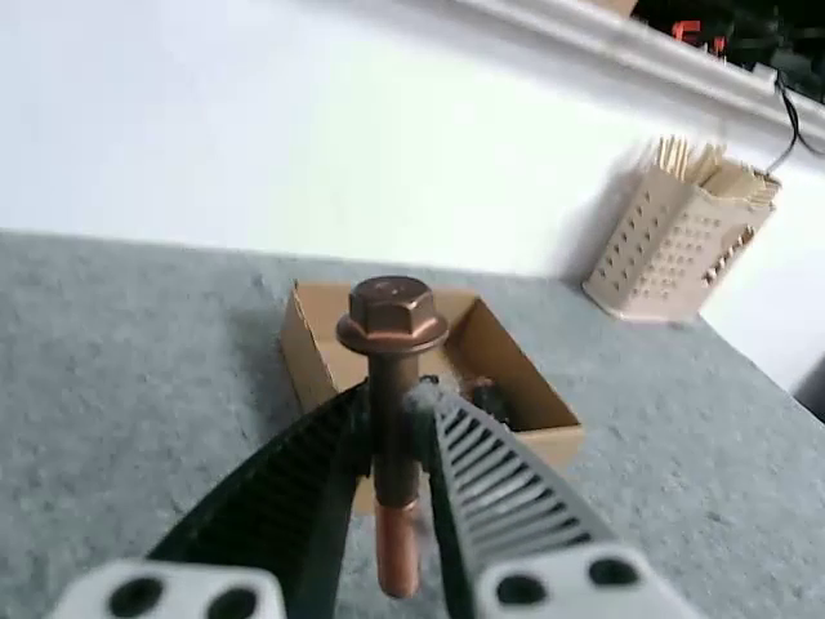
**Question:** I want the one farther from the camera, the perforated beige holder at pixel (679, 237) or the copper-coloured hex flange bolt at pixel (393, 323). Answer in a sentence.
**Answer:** For the perforated beige holder at pixel (679, 237) versus the copper-coloured hex flange bolt at pixel (393, 323), the deeper object is the perforated beige holder.

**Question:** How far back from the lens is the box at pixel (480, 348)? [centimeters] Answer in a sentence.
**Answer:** Looking through the camera, the box at pixel (480, 348) is about 45.0 centimeters away.

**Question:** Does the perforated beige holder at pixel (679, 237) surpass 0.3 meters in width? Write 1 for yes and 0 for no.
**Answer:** 0

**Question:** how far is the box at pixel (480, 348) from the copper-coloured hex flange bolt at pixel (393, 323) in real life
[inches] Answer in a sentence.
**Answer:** A straight line from the copper-coloured hex flange bolt at pixel (393, 323) to the box at pixel (480, 348) would be 13.9 inches long.

